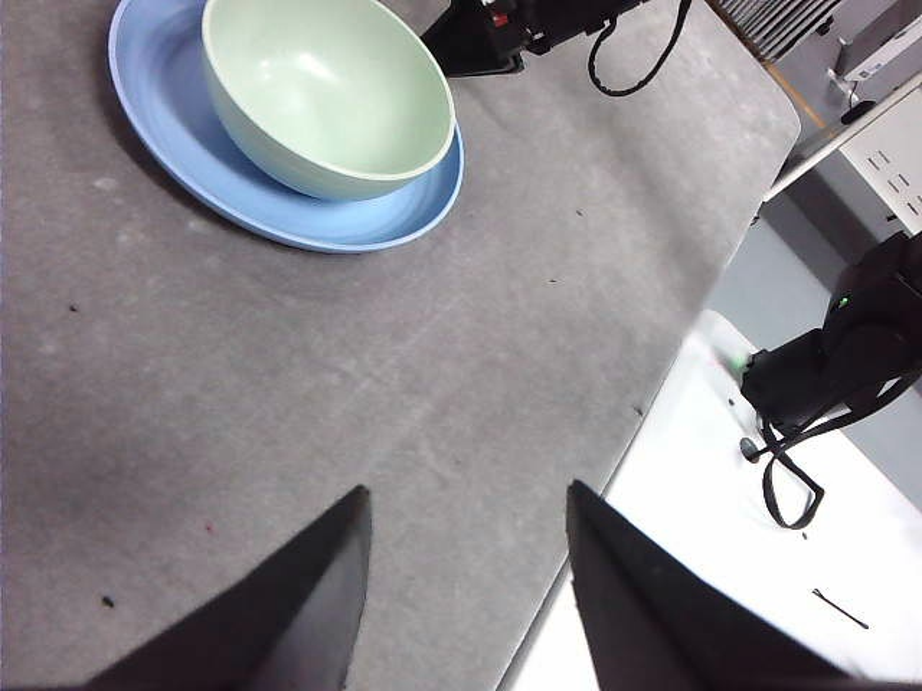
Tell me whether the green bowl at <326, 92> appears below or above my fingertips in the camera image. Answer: above
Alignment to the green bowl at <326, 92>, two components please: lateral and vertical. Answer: left by 93 mm and up by 76 mm
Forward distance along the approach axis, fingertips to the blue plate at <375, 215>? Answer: 287 mm
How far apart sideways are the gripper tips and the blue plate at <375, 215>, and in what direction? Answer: left by 58 mm
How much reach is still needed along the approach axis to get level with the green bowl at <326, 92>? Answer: 339 mm
